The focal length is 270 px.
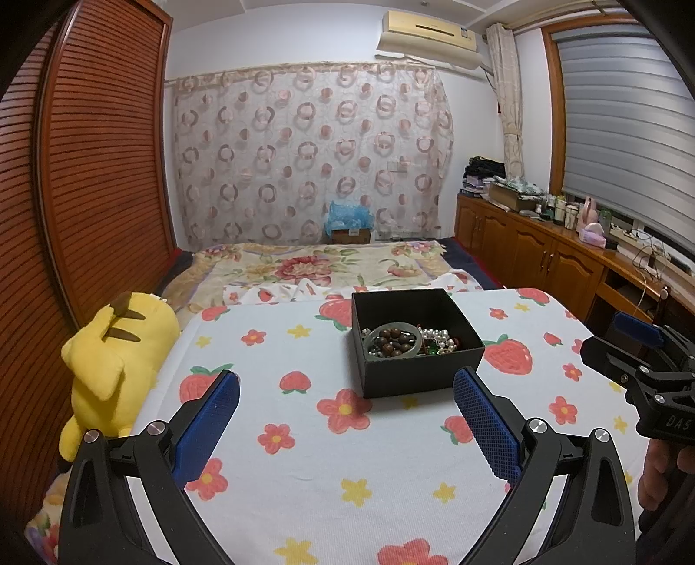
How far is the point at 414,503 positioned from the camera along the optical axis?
0.534 feet

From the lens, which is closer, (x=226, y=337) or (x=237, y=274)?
(x=226, y=337)

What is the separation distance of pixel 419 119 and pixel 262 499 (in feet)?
7.716

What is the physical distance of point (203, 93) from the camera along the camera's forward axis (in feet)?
4.648

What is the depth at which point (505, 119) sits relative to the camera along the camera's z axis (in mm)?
1530

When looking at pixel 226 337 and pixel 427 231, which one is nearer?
pixel 226 337

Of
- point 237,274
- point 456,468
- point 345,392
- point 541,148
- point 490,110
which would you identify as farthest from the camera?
point 490,110

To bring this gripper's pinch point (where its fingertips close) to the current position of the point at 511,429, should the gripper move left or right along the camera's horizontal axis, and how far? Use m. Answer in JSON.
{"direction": "right", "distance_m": 0.048}

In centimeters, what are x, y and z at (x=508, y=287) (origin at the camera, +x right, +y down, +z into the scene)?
(111.2, -5.8, 160.6)

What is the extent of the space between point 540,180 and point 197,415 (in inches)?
91.44

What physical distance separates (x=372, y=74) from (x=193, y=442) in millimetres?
2347

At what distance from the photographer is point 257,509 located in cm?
15.6

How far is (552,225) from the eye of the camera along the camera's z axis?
126.9 cm

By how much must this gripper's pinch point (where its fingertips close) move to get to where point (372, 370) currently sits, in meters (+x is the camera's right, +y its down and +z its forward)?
(0.023, 0.035, 0.112)

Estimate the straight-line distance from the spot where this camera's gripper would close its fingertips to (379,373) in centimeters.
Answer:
12.5

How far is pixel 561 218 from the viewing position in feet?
4.317

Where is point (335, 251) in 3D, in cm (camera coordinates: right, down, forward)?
(-6.4, -23.5, 139.8)

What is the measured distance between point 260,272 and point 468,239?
1.736 metres

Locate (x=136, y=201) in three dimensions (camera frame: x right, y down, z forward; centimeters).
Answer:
(-84.5, -37.7, 77.4)

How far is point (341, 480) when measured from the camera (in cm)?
18.6

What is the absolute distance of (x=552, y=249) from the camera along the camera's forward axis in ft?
3.842

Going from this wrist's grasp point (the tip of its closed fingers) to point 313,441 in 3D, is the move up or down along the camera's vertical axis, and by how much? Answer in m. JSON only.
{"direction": "down", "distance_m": 0.100}

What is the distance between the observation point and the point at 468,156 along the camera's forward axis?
77.13 inches

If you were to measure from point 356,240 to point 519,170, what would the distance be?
1.481 metres

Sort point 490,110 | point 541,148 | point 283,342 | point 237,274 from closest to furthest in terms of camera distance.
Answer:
point 283,342 → point 237,274 → point 541,148 → point 490,110

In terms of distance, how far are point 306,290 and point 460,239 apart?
1.811 metres
